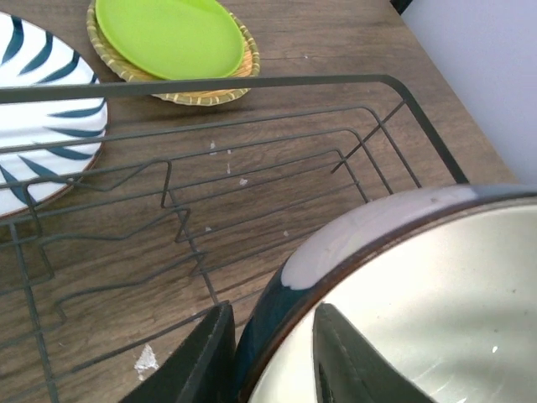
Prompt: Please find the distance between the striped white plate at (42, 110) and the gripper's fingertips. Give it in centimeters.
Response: 28.2 centimeters.

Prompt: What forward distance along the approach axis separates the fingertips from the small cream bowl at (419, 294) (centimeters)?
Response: 2.3 centimeters.

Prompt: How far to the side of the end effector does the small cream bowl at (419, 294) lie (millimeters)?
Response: Right 54 millimeters.

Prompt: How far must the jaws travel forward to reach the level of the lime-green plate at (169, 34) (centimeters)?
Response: 32.2 centimeters.

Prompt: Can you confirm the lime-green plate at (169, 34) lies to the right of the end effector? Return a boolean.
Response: False

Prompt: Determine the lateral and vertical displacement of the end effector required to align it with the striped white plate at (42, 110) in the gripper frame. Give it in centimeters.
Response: Left 19.1 centimeters, then up 2.9 centimeters.

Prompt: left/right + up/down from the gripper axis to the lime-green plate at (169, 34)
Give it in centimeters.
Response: Left 11.1 centimeters, then up 8.9 centimeters.

